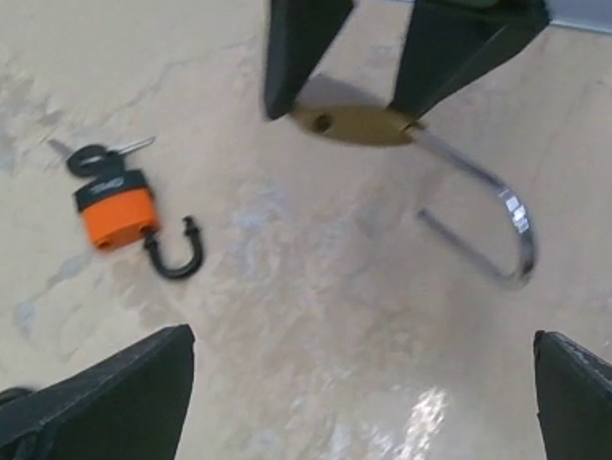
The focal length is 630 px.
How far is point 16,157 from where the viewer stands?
48.4 cm

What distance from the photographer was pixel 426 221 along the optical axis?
381 millimetres

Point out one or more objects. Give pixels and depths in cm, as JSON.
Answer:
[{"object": "padlock", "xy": [354, 122], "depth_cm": 25.2}]

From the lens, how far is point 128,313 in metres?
0.390

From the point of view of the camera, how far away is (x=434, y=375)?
0.327 meters

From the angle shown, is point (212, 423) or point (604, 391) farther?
point (212, 423)

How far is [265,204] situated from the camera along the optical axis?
414 mm

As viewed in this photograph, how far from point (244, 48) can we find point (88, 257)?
0.200 m

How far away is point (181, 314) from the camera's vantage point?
381 millimetres

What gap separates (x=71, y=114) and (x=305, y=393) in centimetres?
29.4

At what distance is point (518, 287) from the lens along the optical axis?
13.51 inches

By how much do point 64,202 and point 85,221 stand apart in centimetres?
4.8

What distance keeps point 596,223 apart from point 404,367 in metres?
0.146

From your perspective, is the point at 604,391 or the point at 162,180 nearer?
the point at 604,391

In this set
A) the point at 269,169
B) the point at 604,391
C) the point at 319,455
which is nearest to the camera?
the point at 604,391

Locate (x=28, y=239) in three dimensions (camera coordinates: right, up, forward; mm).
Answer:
(-181, -7, 438)

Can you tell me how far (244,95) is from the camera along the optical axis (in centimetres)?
47.4

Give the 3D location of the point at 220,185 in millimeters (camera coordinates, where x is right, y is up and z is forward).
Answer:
(-56, 30, 431)
